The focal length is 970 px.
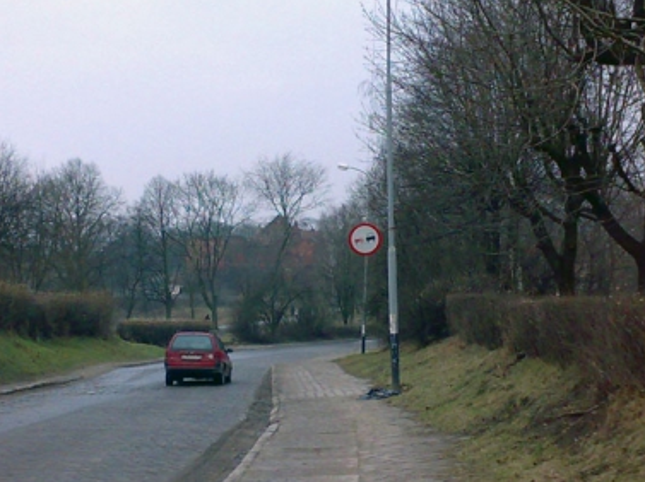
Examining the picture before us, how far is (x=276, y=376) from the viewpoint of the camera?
32.5 metres

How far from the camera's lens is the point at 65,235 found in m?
66.1

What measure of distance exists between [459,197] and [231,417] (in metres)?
7.02

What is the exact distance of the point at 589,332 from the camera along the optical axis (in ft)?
35.5

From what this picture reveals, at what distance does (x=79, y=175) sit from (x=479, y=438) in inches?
2471

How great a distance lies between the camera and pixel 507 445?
1067 centimetres

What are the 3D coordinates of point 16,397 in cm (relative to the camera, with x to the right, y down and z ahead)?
(-783, 401, 2433)

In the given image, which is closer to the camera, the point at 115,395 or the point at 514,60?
the point at 514,60

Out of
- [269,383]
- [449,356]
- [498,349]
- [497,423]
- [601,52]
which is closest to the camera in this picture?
[601,52]

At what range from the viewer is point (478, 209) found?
72.6 feet

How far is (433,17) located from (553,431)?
725 cm

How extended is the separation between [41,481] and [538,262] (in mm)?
17528

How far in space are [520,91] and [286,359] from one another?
39.0 meters

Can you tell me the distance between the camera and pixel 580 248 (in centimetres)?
2670

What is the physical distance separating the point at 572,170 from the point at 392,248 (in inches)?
238

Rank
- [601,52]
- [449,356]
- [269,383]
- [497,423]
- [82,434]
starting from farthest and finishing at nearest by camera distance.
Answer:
1. [269,383]
2. [449,356]
3. [82,434]
4. [497,423]
5. [601,52]

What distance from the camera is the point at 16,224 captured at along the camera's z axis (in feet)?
158

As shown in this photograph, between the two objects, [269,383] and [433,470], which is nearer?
[433,470]

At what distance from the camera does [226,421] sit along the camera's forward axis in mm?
18186

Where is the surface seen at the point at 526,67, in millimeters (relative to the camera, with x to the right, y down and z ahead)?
(2704, -2318, 13352)

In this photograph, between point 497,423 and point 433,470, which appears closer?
point 433,470

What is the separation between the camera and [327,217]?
79615 millimetres

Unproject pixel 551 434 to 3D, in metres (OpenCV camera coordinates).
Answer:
(2.33, 1.98, 10.15)
